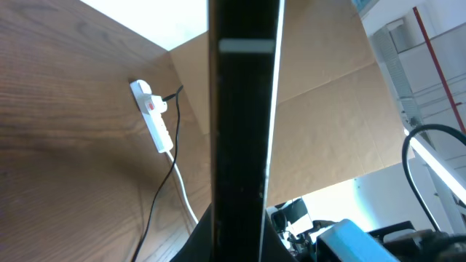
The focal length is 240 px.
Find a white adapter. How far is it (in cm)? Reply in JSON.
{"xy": [153, 106], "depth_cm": 61.2}
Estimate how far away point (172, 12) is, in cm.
76.8
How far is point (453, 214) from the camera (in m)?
2.636
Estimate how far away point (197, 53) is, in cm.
105.0
